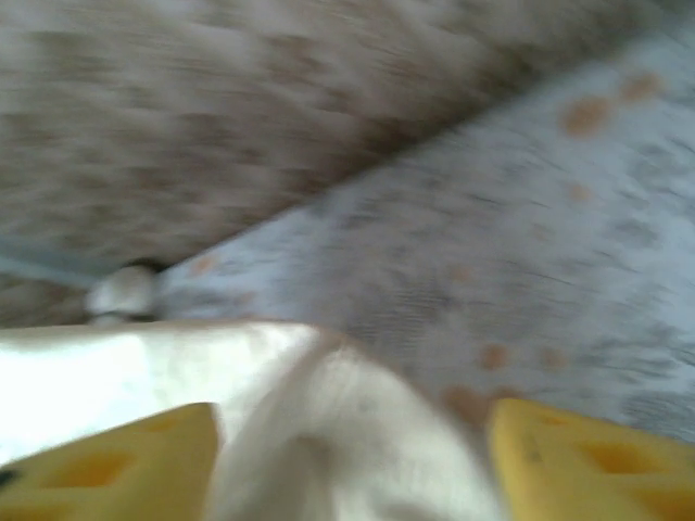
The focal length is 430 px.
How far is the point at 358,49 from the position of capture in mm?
365

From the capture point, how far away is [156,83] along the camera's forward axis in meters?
0.399

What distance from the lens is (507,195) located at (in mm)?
372

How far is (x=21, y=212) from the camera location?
634mm

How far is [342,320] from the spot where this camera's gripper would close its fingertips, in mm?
376

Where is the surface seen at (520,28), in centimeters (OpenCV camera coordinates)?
(14.0, -19.1, 34.6)

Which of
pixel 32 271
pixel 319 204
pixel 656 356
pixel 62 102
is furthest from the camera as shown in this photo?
pixel 32 271

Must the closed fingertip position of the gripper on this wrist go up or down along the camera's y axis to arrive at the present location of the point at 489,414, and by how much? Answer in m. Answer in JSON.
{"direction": "down", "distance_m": 0.086}

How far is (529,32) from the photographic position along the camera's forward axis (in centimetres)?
34.8

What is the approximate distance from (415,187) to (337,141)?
0.107m

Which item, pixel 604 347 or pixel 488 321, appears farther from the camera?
pixel 488 321

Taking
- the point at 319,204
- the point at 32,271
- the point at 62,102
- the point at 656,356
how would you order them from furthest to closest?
the point at 32,271 > the point at 319,204 > the point at 62,102 > the point at 656,356

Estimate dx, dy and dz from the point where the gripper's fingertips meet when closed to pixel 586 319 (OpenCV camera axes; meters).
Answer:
(0.170, 0.007, 0.211)

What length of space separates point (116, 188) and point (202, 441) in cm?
58.3

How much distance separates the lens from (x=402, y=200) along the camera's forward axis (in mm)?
455

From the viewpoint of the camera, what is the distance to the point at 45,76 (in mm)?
392

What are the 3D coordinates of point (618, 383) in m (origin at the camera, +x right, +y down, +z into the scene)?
(0.180, 0.083, 0.281)

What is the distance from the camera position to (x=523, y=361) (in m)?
0.326

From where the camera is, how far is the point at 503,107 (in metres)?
0.403

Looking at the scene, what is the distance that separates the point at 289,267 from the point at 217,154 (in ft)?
0.543

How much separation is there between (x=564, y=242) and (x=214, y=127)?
0.364 meters

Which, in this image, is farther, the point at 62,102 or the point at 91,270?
the point at 91,270

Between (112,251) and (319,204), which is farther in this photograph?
(112,251)

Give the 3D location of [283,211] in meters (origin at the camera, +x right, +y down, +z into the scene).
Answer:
(-0.098, -0.072, 0.624)

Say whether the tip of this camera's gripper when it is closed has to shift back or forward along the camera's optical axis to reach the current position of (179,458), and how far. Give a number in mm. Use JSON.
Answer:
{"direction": "back", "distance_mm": 22}

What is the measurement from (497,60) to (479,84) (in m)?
0.030

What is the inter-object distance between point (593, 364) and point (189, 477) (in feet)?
0.976
